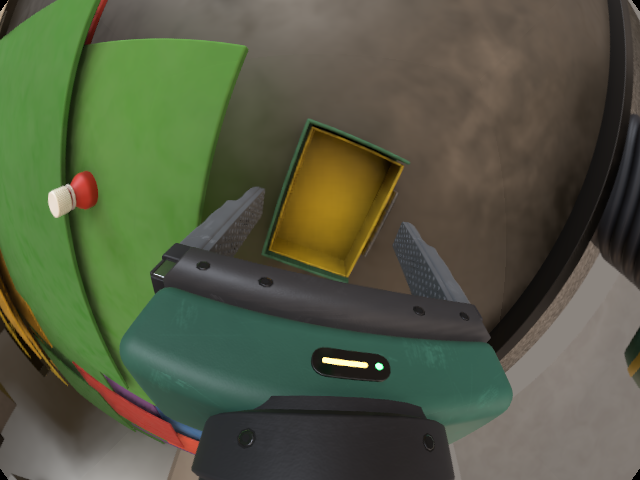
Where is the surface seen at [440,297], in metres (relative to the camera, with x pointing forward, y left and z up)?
(0.106, -0.061, -0.029)

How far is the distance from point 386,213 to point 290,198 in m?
0.093

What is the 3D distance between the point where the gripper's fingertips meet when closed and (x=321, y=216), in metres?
0.053

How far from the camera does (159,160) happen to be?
0.137 metres

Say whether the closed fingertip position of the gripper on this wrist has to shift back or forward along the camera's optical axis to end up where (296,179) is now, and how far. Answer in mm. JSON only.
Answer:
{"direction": "forward", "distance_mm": 34}

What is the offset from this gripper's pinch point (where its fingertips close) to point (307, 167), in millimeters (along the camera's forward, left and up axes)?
(31, 21, 51)

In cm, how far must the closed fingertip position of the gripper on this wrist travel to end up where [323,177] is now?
5.5

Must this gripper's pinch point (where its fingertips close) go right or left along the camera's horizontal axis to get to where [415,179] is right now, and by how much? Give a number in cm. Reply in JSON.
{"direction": "right", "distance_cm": 8.7}

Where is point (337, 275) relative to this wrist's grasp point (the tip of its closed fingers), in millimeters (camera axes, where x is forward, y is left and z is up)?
(50, -8, -53)

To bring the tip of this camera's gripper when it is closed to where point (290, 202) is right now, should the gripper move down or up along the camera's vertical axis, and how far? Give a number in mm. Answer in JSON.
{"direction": "up", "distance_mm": 20}

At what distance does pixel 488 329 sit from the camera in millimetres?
316

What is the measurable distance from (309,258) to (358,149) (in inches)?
4.55

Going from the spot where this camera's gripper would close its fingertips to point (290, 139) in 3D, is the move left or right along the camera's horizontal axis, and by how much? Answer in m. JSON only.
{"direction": "left", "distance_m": 0.037}

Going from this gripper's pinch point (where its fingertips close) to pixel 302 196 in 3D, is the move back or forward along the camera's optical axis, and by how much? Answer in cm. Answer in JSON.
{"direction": "forward", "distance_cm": 4.4}

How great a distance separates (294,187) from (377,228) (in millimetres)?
88

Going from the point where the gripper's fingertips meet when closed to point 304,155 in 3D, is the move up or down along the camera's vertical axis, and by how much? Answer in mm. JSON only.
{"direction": "up", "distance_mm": 57}

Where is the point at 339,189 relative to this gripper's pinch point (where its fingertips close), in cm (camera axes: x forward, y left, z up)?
(3.9, -0.9, 3.1)

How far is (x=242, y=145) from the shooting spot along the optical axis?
213mm

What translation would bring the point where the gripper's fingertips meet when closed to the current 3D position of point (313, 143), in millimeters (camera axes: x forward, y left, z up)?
(21, 15, 71)

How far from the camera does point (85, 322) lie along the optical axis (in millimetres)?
216
